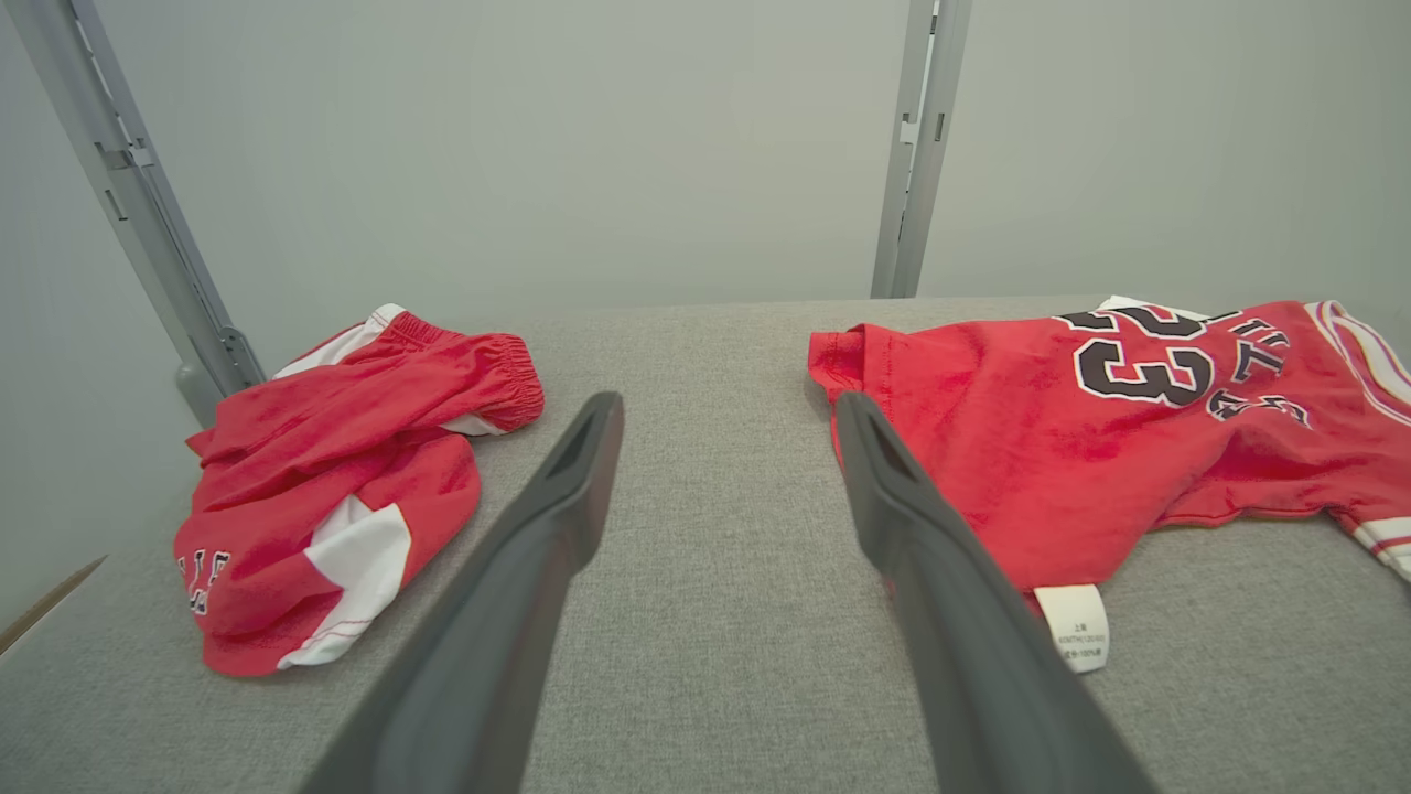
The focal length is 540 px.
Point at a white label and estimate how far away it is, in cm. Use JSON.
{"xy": [1075, 613], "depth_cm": 20.1}
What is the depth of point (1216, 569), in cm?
23.0
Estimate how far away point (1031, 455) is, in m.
0.280
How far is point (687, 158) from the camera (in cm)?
70.9
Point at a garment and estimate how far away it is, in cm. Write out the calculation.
Pixel: (335, 497)
Edge pixels: (195, 619), (463, 335)
Span in pixels = √((463 − 195)² + (619 − 335)²) = 390 px
True span ≈ 17.7 cm
Depth = focal length × true span / span in pixels = 540 × 17.7 / 390 = 24.5 cm
